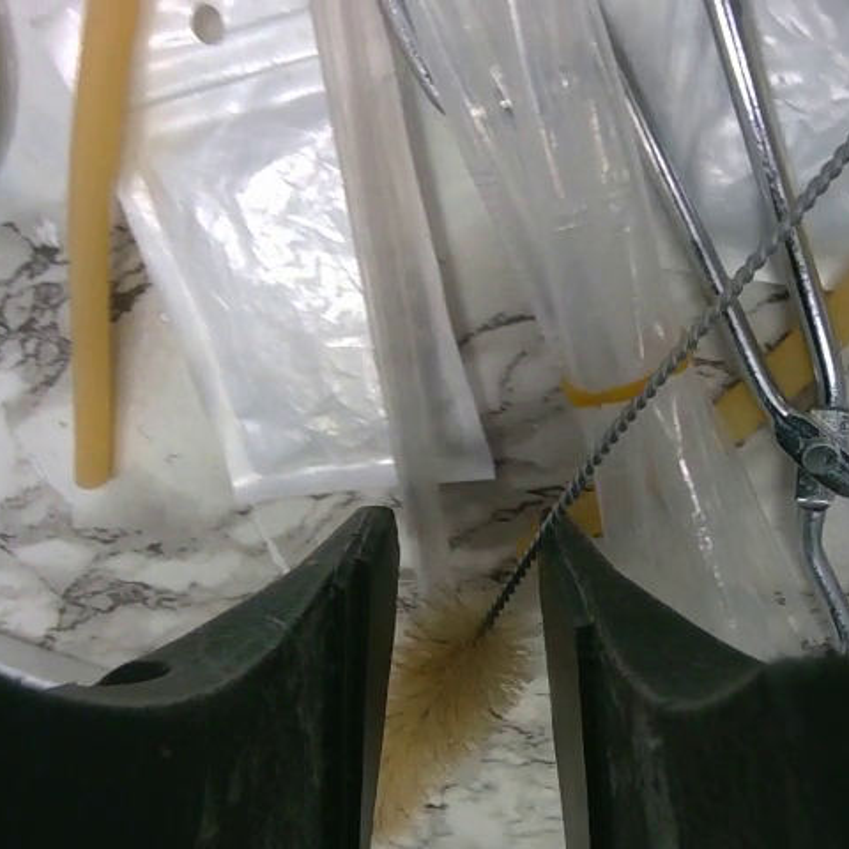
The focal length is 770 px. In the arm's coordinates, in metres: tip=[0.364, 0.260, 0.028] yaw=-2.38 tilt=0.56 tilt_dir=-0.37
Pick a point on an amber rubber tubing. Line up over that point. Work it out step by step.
Amber rubber tubing: pixel (89, 105)
Going straight down, the gripper lands at: (480, 504)
Offset right in the image: about -0.069 m
Offset up in the image: about 0.077 m
Image right, in the arm's axes = (cos(yaw), sin(yaw)) = (cos(-2.38), sin(-2.38)) = (-0.724, -0.690)
Image up, in the arm's axes = (-sin(yaw), cos(yaw)) = (0.690, -0.724)
Move = offset right * image right + offset up * image up = -0.069 * (-0.724, -0.690) + 0.077 * (0.690, -0.724) = (0.103, -0.008) m
Goal = tip + move = (0.364, 0.260) + (0.103, -0.008) = (0.467, 0.252) m
Distance to move = sqrt(0.103^2 + (-0.008)^2) = 0.103 m
Lined up before the move (within 0.02 m)? 0.103 >= 0.02, so no
